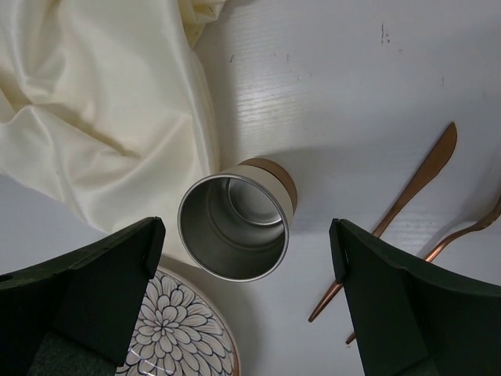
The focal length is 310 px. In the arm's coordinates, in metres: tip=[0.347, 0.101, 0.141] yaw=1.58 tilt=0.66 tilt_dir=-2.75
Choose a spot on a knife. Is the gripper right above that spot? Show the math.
Knife: pixel (407, 196)
Spot straight below the gripper: (272, 194)
Offset right in the image ≈ 0.093 m
Offset up in the image ≈ -0.014 m
Image right, in the arm's axes = (cos(yaw), sin(yaw)) = (cos(1.58), sin(1.58)) = (-0.009, 1.000)
Image up, in the arm's axes = (-sin(yaw), cos(yaw)) = (-1.000, -0.009)
Move = offset right × image right + offset up × image up = 0.093 × (-0.009, 1.000) + (-0.014) × (-1.000, -0.009) = (0.013, 0.093) m
Goal = tip + move = (0.347, 0.101) + (0.013, 0.093) = (0.360, 0.194) m
Length of the move = √(0.013² + 0.093²) = 0.094 m
Lined up (within 0.02 m)? 0.094 ≥ 0.02, so no
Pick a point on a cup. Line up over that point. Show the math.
Cup: pixel (233, 227)
Spot straight below the gripper: (272, 194)
Offset right in the image ≈ -0.045 m
Offset up in the image ≈ -0.048 m
Image right, in the arm's axes = (cos(yaw), sin(yaw)) = (cos(1.58), sin(1.58)) = (-0.009, 1.000)
Image up, in the arm's axes = (-sin(yaw), cos(yaw)) = (-1.000, -0.009)
Move = offset right × image right + offset up × image up = -0.045 × (-0.009, 1.000) + (-0.048) × (-1.000, -0.009) = (0.048, -0.045) m
Goal = tip + move = (0.347, 0.101) + (0.048, -0.045) = (0.395, 0.056) m
Length of the move = √(0.048² + (-0.045)²) = 0.066 m
Lined up before moving (within 0.02 m)? 0.066 ≥ 0.02, so no
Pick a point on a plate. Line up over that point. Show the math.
Plate: pixel (176, 329)
Spot straight below the gripper: (272, 194)
Offset right in the image ≈ -0.125 m
Offset up in the image ≈ -0.188 m
Image right, in the arm's axes = (cos(yaw), sin(yaw)) = (cos(1.58), sin(1.58)) = (-0.009, 1.000)
Image up, in the arm's axes = (-sin(yaw), cos(yaw)) = (-1.000, -0.009)
Move = offset right × image right + offset up × image up = -0.125 × (-0.009, 1.000) + (-0.188) × (-1.000, -0.009) = (0.189, -0.123) m
Goal = tip + move = (0.347, 0.101) + (0.189, -0.123) = (0.536, -0.022) m
Length of the move = √(0.189² + (-0.123)²) = 0.225 m
Lined up before moving (within 0.02 m)? 0.225 ≥ 0.02, so no
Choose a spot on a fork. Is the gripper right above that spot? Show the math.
Fork: pixel (480, 225)
Spot straight below the gripper: (272, 194)
Offset right in the image ≈ 0.146 m
Offset up in the image ≈ -0.030 m
Image right, in the arm's axes = (cos(yaw), sin(yaw)) = (cos(1.58), sin(1.58)) = (-0.009, 1.000)
Image up, in the arm's axes = (-sin(yaw), cos(yaw)) = (-1.000, -0.009)
Move = offset right × image right + offset up × image up = 0.146 × (-0.009, 1.000) + (-0.030) × (-1.000, -0.009) = (0.029, 0.146) m
Goal = tip + move = (0.347, 0.101) + (0.029, 0.146) = (0.376, 0.247) m
Length of the move = √(0.029² + 0.146²) = 0.149 m
Lined up (within 0.02 m)? 0.149 ≥ 0.02, so no
